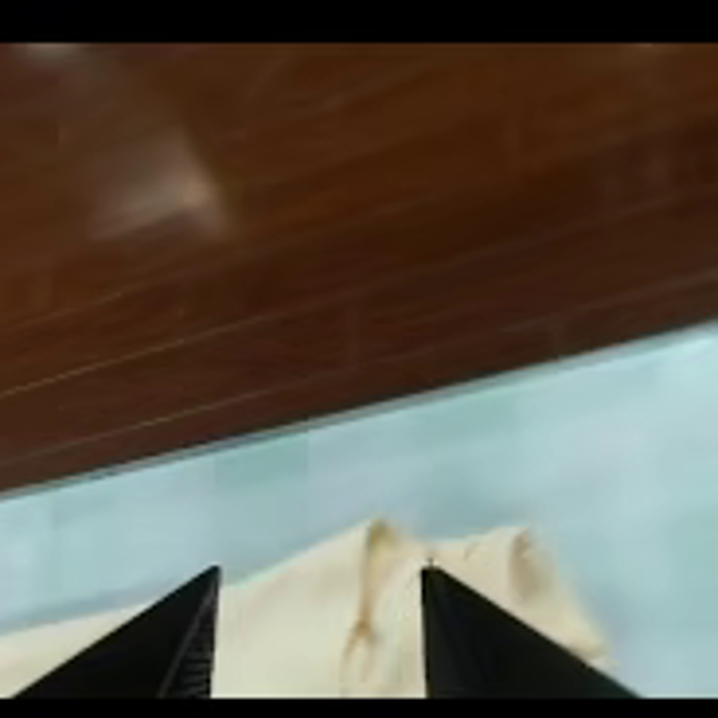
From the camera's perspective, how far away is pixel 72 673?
0.133 m

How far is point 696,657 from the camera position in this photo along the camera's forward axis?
10.18 inches

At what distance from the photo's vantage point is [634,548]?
277mm

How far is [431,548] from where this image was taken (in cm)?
29.6

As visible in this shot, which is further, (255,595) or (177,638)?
(255,595)

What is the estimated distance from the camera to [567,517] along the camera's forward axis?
288 millimetres

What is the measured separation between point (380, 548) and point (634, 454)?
0.088 meters

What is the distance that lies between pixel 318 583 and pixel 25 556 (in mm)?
125

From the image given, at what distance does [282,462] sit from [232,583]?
0.157 feet

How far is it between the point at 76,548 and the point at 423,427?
0.468ft

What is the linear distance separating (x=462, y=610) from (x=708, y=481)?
0.472 feet

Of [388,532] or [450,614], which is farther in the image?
[388,532]

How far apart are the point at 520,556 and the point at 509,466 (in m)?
0.031

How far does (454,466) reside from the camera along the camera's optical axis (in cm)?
30.8

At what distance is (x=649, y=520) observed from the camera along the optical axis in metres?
0.280

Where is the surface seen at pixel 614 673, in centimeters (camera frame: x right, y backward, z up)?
(7.6, -26.3, -9.3)

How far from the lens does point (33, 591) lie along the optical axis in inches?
13.17

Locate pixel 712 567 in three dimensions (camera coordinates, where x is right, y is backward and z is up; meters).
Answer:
(0.105, -0.268, -0.062)

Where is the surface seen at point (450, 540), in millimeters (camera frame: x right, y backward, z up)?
(30, -296, -60)

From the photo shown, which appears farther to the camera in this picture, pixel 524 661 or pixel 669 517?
pixel 669 517

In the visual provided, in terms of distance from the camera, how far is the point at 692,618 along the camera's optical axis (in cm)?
26.3
